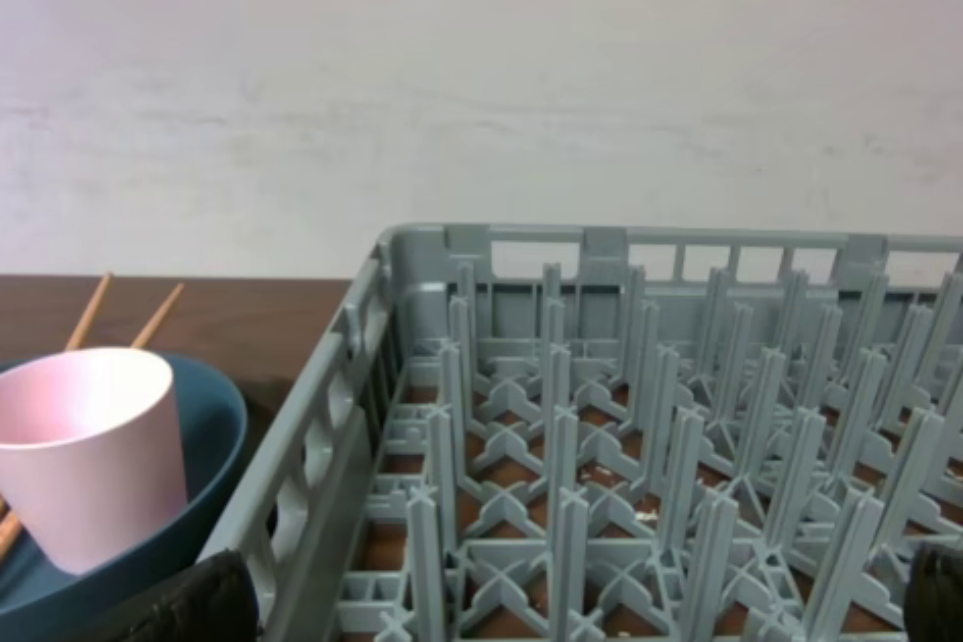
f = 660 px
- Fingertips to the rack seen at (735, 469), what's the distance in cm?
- Around 28.0 cm.
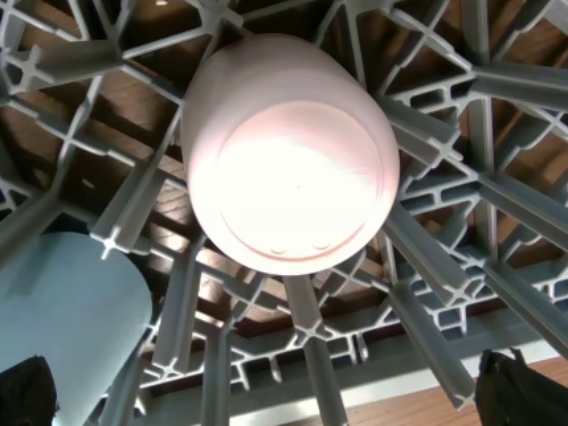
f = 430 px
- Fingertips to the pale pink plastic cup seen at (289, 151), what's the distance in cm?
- Around 5.8 cm.
